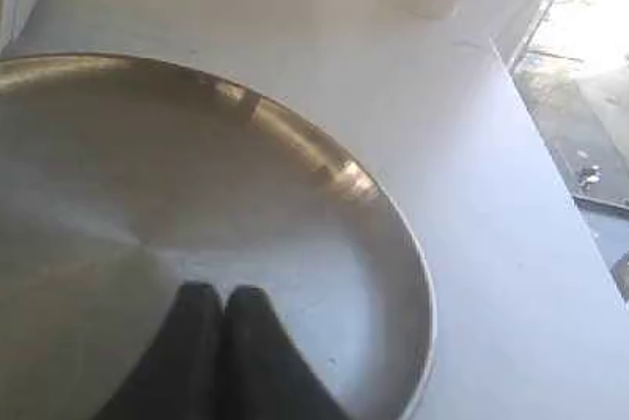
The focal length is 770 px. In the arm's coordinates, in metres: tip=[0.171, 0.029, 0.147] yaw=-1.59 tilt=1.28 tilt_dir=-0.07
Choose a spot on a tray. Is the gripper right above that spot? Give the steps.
Tray: pixel (36, 250)
Going straight down, the gripper lands: below the picture
Offset right in the picture: about -0.048 m
Offset up in the picture: about 0.163 m
Picture right, in the arm's axes = (cos(yaw), sin(yaw)) = (cos(-1.59), sin(-1.59)) = (-0.019, -1.000)
Picture up, in the arm's axes = (-sin(yaw), cos(yaw)) = (1.000, -0.019)
Move = offset right * picture right + offset up * picture up = -0.048 * (-0.019, -1.000) + 0.163 * (1.000, -0.019) = (0.164, 0.045) m
New position = tip + move = (0.171, 0.029) + (0.164, 0.045) = (0.335, 0.074) m
Distance to move = sqrt(0.164^2 + 0.045^2) = 0.170 m
Lined up (within 0.02 m)? 0.170 >= 0.02, so no
